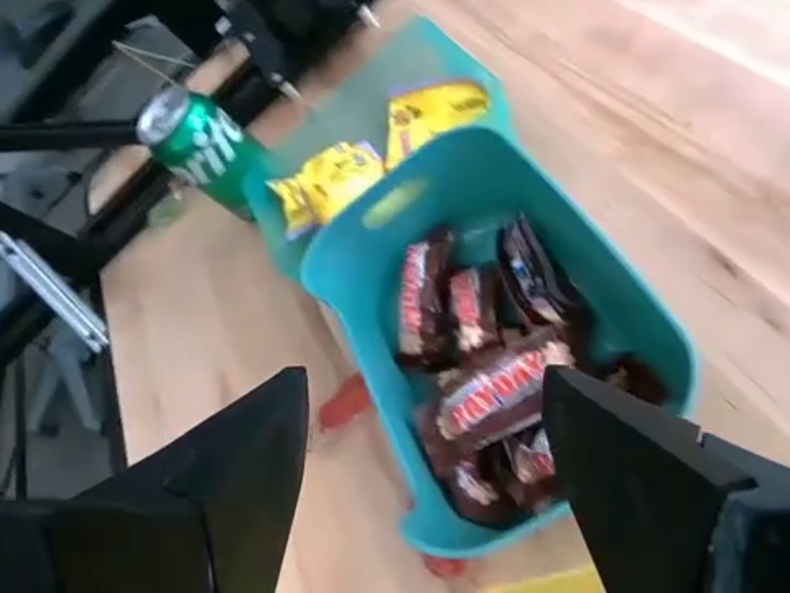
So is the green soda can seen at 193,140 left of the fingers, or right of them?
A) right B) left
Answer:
B)
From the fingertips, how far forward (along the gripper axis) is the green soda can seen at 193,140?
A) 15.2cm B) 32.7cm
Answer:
B)
